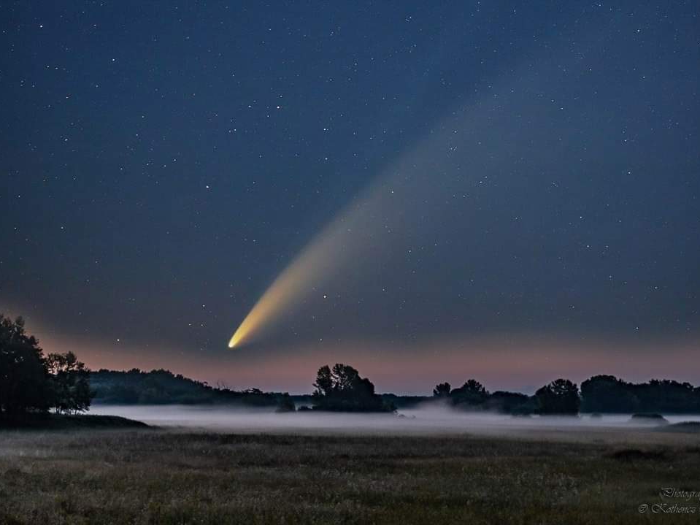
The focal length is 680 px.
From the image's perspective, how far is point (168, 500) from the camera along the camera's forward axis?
72.3 feet

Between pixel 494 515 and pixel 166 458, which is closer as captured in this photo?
pixel 494 515

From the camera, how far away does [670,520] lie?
19562 mm

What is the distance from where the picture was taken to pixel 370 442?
59574mm

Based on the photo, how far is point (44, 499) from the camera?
21.1 metres

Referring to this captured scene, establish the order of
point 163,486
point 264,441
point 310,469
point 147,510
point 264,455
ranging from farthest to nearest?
point 264,441, point 264,455, point 310,469, point 163,486, point 147,510

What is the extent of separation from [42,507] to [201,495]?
212 inches

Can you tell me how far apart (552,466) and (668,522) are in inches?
741

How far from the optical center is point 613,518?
65.7ft

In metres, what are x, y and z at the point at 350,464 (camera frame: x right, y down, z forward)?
(0.04, 11.43, 38.31)

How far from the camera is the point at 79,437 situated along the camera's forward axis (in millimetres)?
62824

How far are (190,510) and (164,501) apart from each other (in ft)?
6.14

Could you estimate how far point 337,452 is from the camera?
153 feet

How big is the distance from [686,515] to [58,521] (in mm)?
18207

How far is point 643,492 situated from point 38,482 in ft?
75.9

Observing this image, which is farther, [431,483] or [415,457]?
[415,457]

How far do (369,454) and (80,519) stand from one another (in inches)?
1169

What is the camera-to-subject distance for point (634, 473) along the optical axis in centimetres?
3394

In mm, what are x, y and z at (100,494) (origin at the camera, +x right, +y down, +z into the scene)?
(-8328, 7755, 22628)

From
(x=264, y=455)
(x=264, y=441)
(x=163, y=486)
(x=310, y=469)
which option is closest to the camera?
(x=163, y=486)

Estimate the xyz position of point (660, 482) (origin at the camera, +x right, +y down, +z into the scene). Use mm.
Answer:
(13761, 9735, 29806)

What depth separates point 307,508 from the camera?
20.7m
